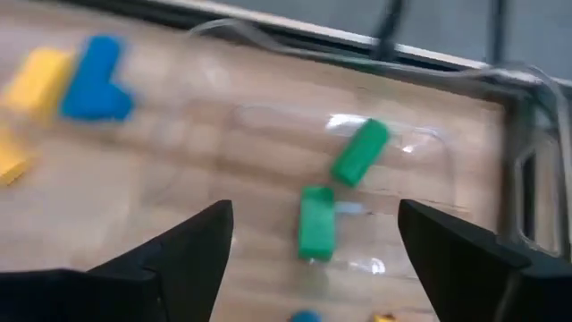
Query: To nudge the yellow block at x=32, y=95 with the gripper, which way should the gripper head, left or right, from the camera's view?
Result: left
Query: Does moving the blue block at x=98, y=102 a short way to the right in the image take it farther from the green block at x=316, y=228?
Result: no
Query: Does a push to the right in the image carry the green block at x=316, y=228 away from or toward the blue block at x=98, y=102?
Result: away from
